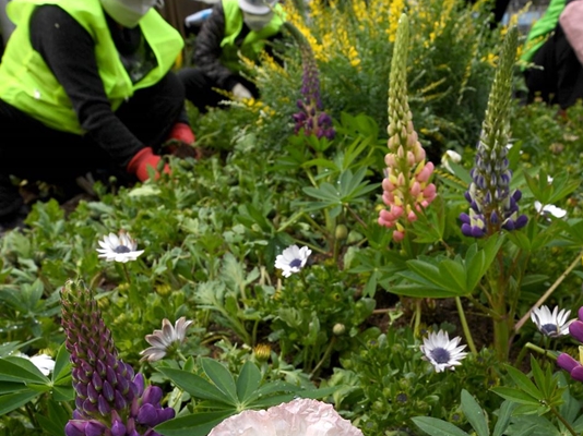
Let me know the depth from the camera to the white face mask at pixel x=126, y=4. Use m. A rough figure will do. 2.1 m
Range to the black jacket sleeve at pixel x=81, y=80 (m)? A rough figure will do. 2.1 m
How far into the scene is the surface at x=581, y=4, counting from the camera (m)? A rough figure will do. 2.5 m
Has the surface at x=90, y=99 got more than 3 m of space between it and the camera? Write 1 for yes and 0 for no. 0
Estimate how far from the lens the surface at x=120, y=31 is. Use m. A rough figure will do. 2.2 m
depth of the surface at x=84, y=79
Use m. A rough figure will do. 2.1 m
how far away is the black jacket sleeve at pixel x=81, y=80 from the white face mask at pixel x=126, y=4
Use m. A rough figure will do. 0.2 m
